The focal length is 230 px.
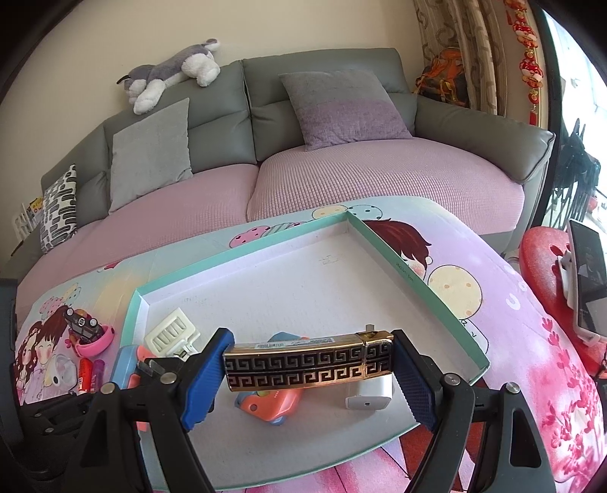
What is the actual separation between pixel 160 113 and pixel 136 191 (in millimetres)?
351

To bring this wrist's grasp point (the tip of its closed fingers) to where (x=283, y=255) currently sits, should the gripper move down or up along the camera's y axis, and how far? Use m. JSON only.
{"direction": "up", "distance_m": 0.051}

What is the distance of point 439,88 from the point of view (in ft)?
2.530

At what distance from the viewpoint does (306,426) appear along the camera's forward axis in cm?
13.6

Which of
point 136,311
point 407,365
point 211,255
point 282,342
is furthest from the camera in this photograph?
point 211,255

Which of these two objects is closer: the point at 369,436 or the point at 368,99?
the point at 369,436

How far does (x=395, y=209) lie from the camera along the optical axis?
325 millimetres

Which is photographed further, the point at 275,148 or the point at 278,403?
the point at 275,148

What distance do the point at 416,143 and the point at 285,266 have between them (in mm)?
690

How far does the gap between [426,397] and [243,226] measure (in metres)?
0.354

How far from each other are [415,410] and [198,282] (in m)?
0.260

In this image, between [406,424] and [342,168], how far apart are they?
50.8 centimetres

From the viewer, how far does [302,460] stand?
117 mm

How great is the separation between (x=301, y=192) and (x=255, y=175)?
0.388 m

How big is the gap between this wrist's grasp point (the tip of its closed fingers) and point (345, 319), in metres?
0.076

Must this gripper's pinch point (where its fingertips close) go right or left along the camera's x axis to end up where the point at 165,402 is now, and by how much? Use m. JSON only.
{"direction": "left", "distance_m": 0.048}

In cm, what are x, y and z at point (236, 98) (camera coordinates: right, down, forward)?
(-30.6, -73.5, 78.0)

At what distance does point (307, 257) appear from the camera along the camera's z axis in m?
0.267

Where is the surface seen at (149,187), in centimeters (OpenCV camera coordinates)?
(-57.8, -29.4, 67.2)

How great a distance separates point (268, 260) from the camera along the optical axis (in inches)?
10.81

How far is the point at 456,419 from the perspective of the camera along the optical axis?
1.92 inches

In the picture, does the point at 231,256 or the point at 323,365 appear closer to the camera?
the point at 323,365

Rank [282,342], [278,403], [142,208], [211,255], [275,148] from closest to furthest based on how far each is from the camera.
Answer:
[282,342] → [278,403] → [211,255] → [142,208] → [275,148]

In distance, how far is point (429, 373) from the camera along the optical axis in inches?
2.92

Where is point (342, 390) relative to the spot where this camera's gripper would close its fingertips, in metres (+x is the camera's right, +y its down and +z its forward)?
(0.024, 0.052, 0.022)

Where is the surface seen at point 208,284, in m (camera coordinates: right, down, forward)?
(-0.118, 0.020, 0.260)

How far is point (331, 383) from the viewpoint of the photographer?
3.95 inches
